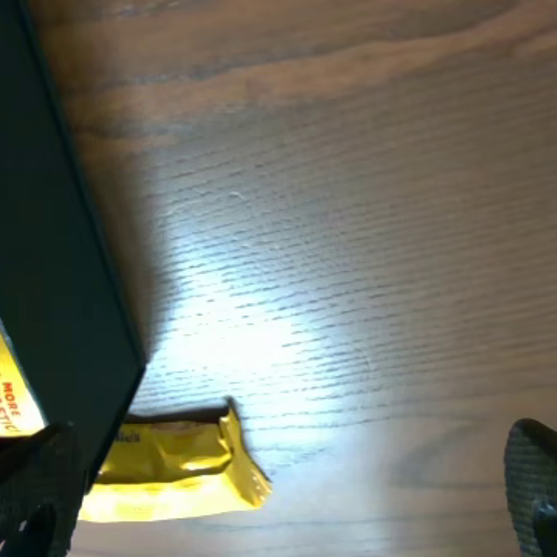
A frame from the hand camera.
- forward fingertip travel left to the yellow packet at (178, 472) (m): 0.12
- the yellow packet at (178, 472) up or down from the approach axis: down
